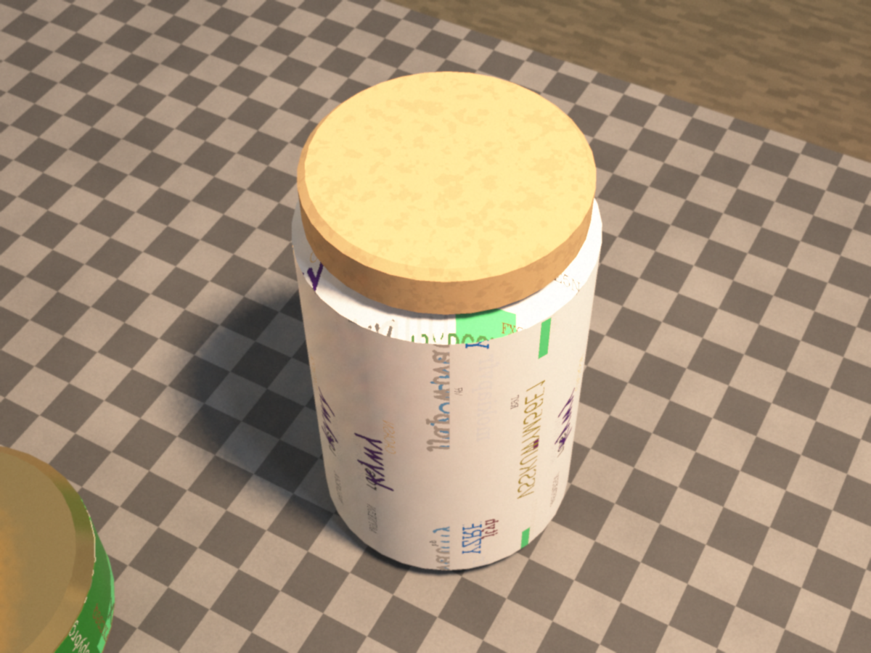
the jar aperture needed (cm) = 7.2
